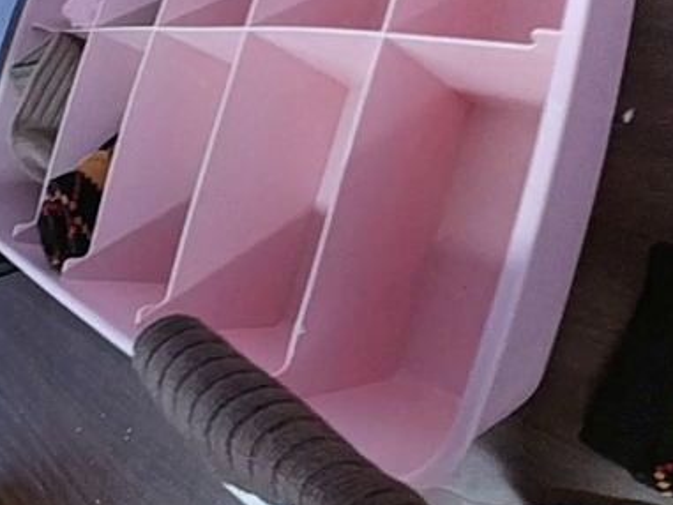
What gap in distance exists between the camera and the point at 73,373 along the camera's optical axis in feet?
1.183

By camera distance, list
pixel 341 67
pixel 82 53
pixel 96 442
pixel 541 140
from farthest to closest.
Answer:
1. pixel 96 442
2. pixel 82 53
3. pixel 341 67
4. pixel 541 140

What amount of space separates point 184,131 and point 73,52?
94mm

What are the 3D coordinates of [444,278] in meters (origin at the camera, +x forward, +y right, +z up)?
(0.217, 0.039, -0.009)

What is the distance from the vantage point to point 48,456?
14.77 inches

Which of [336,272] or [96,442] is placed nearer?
[336,272]

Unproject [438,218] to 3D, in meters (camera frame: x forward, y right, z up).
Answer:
(0.218, 0.038, 0.012)

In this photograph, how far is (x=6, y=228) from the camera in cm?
29.0

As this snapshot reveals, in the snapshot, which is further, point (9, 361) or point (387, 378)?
point (9, 361)

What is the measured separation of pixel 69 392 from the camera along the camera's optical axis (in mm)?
362

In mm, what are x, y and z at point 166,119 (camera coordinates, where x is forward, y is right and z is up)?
(244, -72, 56)

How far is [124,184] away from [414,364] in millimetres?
139

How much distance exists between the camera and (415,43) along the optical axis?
167mm

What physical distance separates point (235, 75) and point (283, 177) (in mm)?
46

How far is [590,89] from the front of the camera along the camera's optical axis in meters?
0.136

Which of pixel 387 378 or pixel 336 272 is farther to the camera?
pixel 387 378

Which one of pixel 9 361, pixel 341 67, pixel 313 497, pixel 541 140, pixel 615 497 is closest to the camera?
pixel 313 497

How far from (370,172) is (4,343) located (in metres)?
0.384

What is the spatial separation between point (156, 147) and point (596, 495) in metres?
0.218

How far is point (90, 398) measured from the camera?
347mm

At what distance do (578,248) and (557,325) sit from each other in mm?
26

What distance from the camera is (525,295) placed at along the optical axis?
131 millimetres

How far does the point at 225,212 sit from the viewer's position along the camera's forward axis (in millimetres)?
217
